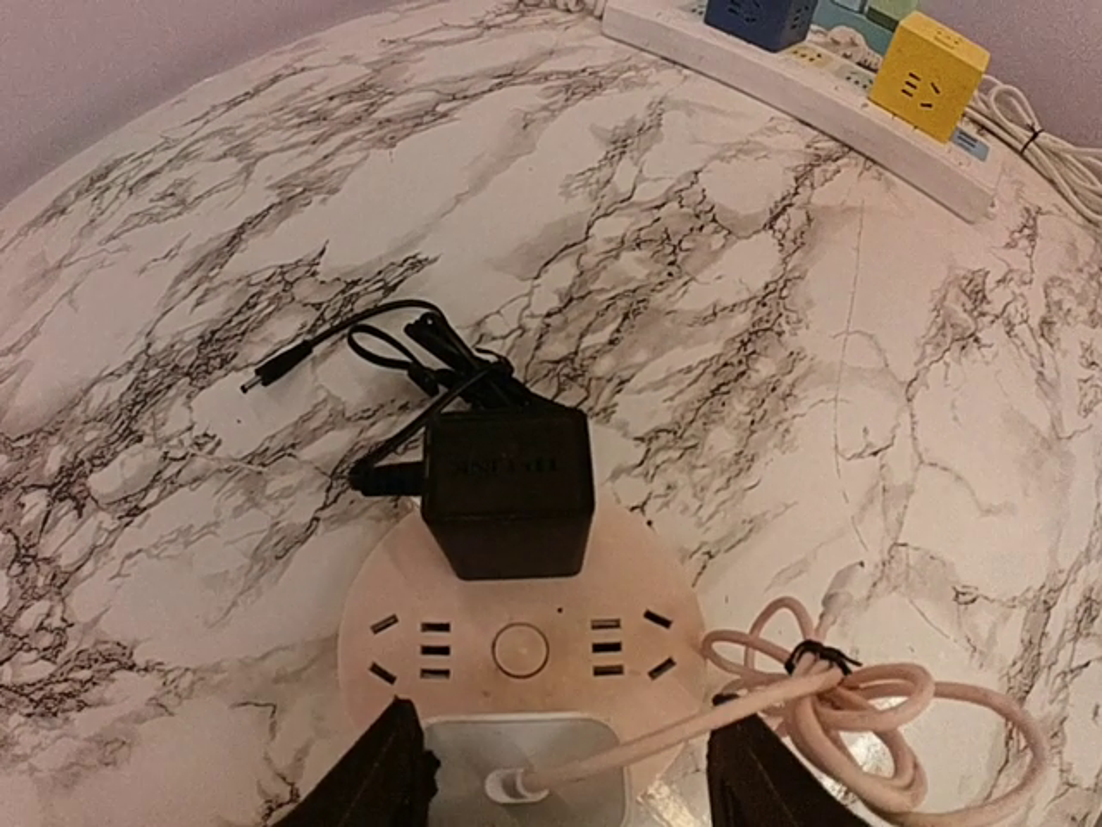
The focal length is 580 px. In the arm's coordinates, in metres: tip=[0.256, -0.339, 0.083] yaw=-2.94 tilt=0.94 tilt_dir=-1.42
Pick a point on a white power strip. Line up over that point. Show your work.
White power strip: pixel (804, 81)
Going straight down, the gripper lands at: (566, 727)
Offset right in the picture ≈ 0.159 m
Offset up in the picture ≈ 0.338 m
Picture right, in the arm's axes = (cos(yaw), sin(yaw)) = (cos(-2.94), sin(-2.94)) = (-0.980, -0.200)
Picture up, in the arm's axes = (-sin(yaw), cos(yaw)) = (0.200, -0.980)
Move = offset right × picture right + offset up × picture up = 0.159 × (-0.980, -0.200) + 0.338 × (0.200, -0.980) = (-0.088, -0.363) m
Goal = tip + move = (0.256, -0.339) + (-0.088, -0.363) = (0.168, -0.702) m
Distance to move = √((-0.088)² + (-0.363)²) = 0.374 m
Lined up to begin with (within 0.02 m)? 0.374 ≥ 0.02, so no
